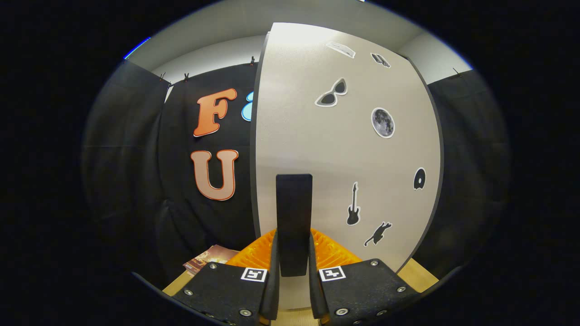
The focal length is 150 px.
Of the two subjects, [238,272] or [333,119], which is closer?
[238,272]

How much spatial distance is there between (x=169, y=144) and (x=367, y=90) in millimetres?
1076

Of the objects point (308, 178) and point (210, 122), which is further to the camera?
point (210, 122)

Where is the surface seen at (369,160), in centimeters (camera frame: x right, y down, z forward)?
(9.6, -1.3, 17.4)

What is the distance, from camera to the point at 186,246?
63.2 cm

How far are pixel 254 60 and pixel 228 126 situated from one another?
0.629 m

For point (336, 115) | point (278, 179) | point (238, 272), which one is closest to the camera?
point (238, 272)

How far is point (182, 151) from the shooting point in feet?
2.397

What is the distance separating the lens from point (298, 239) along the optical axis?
0.420 ft

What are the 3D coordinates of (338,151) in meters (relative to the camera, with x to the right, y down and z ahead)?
(0.052, -0.024, 0.169)

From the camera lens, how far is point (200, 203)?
72.3cm

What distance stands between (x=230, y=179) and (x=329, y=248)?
71.9cm

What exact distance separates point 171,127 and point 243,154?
63.3 cm

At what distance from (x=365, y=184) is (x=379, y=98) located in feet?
0.479

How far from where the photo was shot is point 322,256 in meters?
0.091

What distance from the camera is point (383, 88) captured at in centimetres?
16.6

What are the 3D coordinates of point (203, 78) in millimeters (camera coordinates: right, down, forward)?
(-700, -797, 766)

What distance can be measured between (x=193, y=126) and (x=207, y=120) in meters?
0.113

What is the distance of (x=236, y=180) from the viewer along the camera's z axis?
72.6 centimetres

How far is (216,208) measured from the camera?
72.4cm

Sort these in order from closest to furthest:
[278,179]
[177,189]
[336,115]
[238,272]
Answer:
[238,272] < [278,179] < [336,115] < [177,189]

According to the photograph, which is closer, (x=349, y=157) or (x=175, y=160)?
(x=349, y=157)

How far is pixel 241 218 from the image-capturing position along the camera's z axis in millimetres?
720
